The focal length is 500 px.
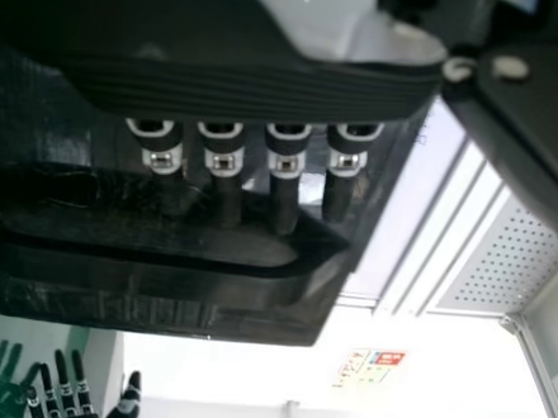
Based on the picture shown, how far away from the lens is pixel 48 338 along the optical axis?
50.5 centimetres

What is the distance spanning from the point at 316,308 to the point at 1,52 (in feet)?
0.720

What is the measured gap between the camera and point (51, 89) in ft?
0.648

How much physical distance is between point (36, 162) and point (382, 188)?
16.7cm

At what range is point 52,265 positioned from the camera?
0.858 feet

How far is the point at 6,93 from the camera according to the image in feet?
0.644

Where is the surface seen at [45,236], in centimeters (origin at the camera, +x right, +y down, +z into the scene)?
(-12.5, 1.4, 24.9)

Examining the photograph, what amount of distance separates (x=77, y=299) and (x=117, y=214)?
80 millimetres

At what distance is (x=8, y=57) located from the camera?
0.186 meters

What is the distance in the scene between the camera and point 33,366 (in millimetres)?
468

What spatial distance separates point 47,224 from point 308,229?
5.37 inches

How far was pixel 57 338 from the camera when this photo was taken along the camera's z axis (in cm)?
54.0

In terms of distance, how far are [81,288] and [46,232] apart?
4.7cm

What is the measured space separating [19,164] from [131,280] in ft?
0.297

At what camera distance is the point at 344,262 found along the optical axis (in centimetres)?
27.3

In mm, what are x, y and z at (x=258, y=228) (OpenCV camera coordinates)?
(-10, 10, 251)

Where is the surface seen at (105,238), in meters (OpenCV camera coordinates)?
(-0.090, 0.015, 0.251)

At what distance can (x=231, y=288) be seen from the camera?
0.898 ft
